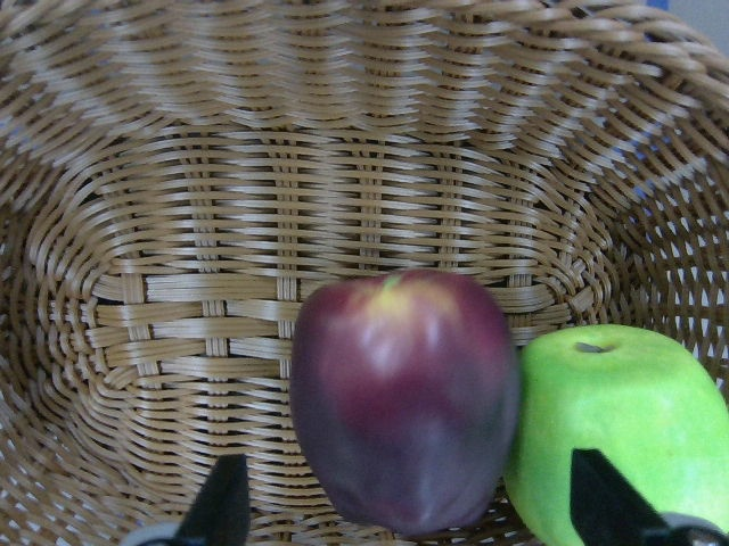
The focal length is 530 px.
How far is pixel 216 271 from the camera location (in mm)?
220

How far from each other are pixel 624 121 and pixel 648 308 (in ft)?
0.29

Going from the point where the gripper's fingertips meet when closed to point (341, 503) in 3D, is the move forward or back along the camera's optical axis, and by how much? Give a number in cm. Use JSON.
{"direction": "forward", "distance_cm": 2.2}

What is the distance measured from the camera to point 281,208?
21.9 cm

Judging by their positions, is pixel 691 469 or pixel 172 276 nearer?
pixel 691 469

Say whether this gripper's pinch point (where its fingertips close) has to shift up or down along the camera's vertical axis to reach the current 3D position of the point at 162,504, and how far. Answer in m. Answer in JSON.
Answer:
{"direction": "down", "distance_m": 0.043}

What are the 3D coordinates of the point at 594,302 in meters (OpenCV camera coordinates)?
(0.102, 0.013, 0.237)

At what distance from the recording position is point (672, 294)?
225mm

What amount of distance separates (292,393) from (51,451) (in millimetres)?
117

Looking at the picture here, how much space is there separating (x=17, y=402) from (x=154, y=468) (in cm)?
6.2

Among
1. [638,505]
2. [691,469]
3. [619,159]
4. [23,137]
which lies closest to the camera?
[638,505]

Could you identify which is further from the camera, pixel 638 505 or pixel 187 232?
pixel 187 232

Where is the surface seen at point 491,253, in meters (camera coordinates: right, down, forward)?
(0.054, -0.009, 0.229)

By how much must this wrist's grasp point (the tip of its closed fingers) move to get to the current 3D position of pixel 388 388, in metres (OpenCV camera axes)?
(-0.005, -0.022, 0.004)

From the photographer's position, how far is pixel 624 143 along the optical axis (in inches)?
7.92

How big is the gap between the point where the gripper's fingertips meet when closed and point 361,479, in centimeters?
1.9

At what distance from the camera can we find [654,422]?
6.65 inches

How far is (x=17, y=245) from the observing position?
0.21m

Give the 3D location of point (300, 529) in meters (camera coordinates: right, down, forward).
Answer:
(-0.029, 0.114, 0.234)

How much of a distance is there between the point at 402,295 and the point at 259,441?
10.5 cm

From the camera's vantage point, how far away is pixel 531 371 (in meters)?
0.19

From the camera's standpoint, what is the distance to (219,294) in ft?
0.72

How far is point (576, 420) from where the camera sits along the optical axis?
0.567 ft

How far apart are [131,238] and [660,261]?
0.22 m

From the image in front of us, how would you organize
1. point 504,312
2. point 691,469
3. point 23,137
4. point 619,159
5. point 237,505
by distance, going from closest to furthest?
point 237,505
point 691,469
point 23,137
point 619,159
point 504,312

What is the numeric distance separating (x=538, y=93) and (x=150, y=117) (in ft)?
0.48
